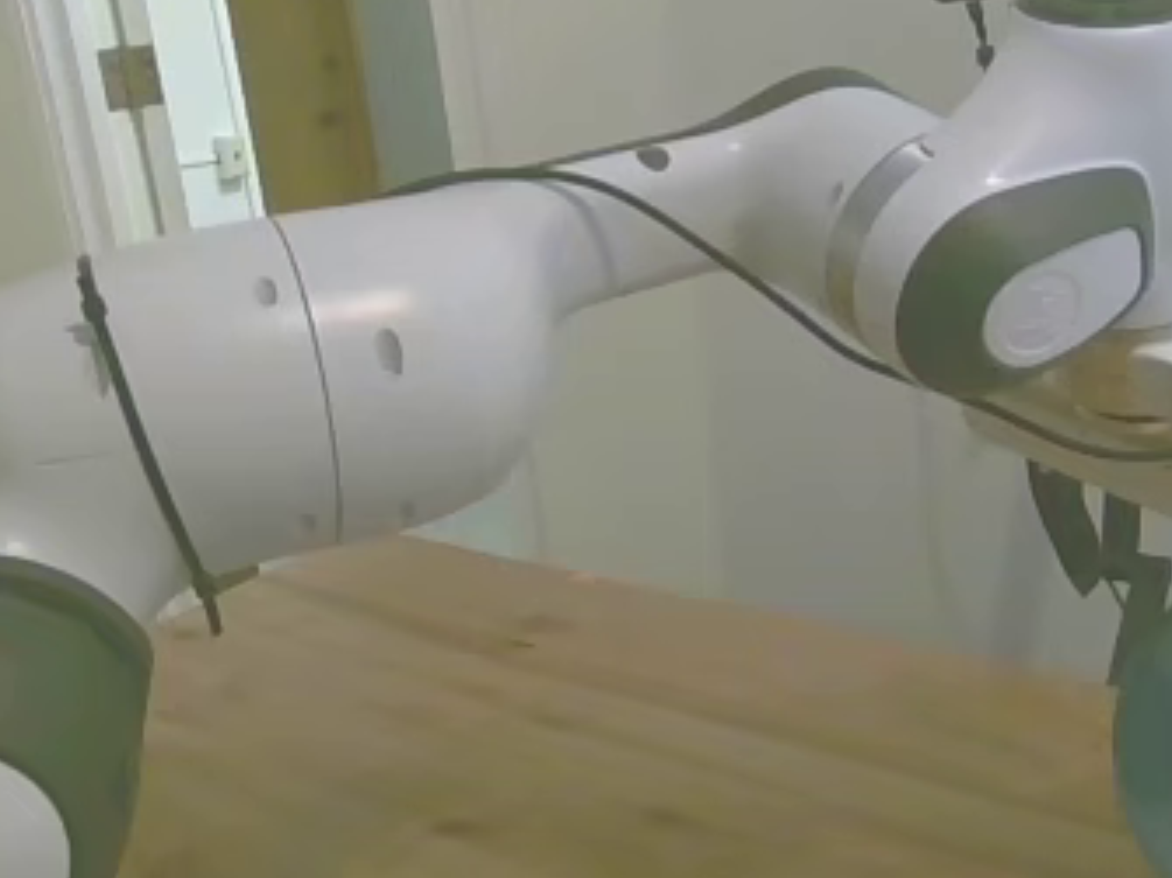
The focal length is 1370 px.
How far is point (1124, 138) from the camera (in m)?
0.497
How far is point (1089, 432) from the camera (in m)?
0.637
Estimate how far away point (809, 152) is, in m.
0.553
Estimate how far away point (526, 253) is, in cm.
44.8
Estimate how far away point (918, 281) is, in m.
0.489
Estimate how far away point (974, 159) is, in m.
0.494
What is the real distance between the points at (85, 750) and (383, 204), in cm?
18.7
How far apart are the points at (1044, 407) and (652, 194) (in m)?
0.235
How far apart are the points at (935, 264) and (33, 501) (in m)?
0.307
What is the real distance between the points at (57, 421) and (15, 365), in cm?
2.0
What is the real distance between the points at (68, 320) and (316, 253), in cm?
7.2
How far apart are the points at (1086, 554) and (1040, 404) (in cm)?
10.9
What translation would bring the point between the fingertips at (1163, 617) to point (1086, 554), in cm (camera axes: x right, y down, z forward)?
-3.4, -3.0, 1.4
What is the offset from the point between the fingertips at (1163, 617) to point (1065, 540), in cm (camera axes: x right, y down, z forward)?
-4.6, -3.8, 1.1
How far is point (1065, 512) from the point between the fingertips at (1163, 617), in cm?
7.4
